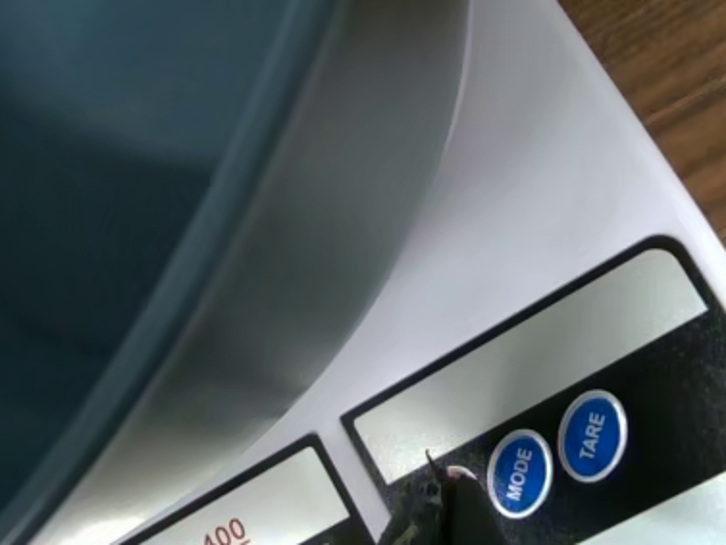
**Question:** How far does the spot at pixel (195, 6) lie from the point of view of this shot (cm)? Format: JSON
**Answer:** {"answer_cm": 13.0}

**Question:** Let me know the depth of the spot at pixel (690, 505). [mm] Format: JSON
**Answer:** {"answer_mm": 95}

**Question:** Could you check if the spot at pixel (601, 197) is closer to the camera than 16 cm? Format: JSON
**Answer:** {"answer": true}

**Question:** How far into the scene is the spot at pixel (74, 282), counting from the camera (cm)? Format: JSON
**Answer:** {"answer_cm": 13.5}

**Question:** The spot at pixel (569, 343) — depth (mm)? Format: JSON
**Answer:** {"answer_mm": 103}

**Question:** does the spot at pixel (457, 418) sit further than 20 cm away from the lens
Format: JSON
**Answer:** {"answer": false}

